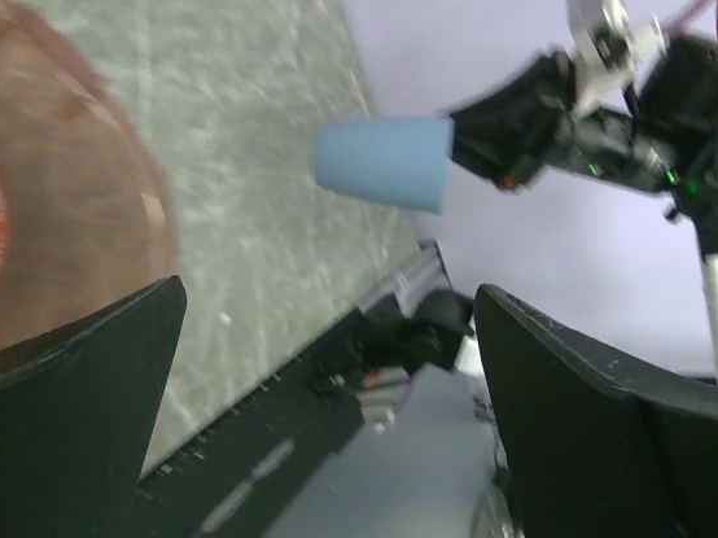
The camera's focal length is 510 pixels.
Query: The gripper tips — how far from the light-blue cup near (390, 161) in mm? Just the number.
Result: 244
